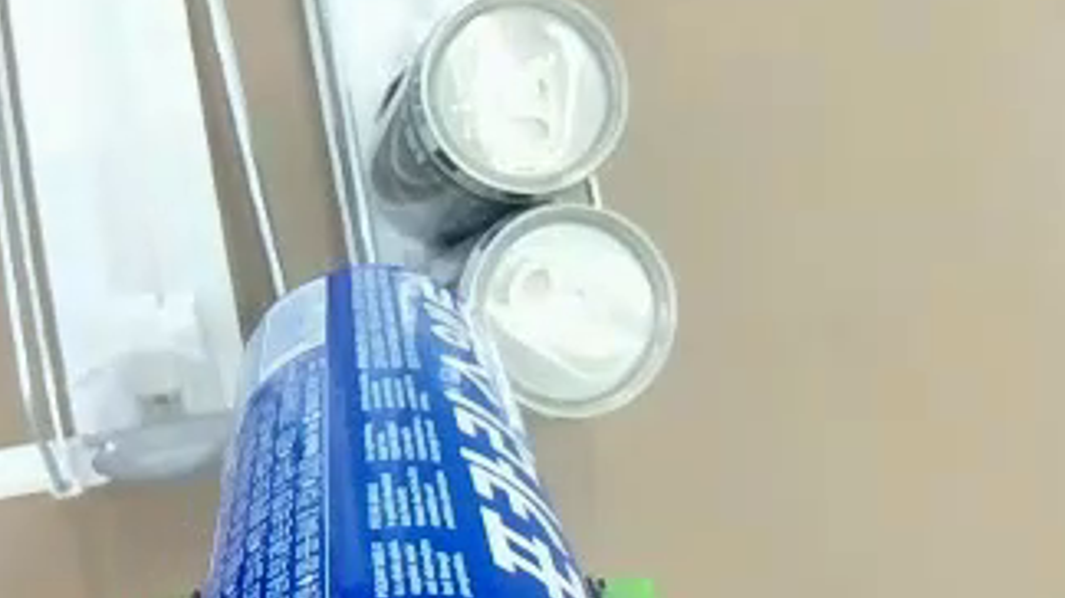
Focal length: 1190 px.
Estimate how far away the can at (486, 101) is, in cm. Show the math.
Physical span: about 5.1 cm
Edges: (447, 22), (535, 198)
Span in pixels = sqrt((535 - 447)^2 + (198 - 22)^2) = 197 px
Depth = focal length * physical span / span in pixels = 1190 * 5.1 / 197 = 30.8 cm
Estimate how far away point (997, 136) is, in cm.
46.9
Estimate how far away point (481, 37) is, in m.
0.297
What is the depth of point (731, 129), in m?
0.455
